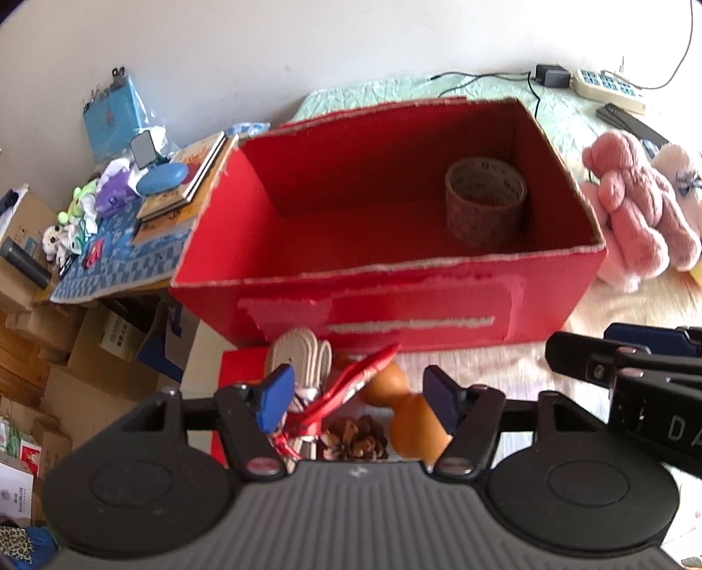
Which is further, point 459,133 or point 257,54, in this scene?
point 257,54

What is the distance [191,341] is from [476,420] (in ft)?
3.285

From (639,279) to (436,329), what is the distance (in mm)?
194

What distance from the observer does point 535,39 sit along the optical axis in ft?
1.434

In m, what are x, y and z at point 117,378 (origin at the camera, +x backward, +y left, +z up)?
(-1.027, 1.003, -0.351)

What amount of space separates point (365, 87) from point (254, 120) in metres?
0.295

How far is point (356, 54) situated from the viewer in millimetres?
541

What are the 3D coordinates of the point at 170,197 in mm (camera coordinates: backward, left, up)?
(-489, 339, 168)

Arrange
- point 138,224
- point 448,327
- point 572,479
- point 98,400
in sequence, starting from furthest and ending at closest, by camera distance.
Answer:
point 98,400
point 138,224
point 448,327
point 572,479

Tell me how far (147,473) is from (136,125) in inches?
34.51

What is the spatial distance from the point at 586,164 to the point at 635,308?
0.153m

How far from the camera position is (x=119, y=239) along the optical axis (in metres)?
0.543

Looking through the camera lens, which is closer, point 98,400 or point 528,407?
point 528,407

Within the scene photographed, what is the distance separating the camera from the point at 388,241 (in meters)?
0.348

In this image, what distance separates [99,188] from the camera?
0.616 meters

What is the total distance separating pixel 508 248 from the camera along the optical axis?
0.986 feet

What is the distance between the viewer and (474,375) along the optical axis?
0.830 feet

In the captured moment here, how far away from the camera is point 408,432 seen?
20.1 cm

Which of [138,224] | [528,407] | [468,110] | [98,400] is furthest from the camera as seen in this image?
[98,400]

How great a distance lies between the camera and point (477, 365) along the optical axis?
25.7 cm

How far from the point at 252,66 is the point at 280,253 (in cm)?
51.8

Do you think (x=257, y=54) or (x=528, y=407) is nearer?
(x=528, y=407)

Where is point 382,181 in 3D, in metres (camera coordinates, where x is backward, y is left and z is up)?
(-0.346, -0.022, 0.122)
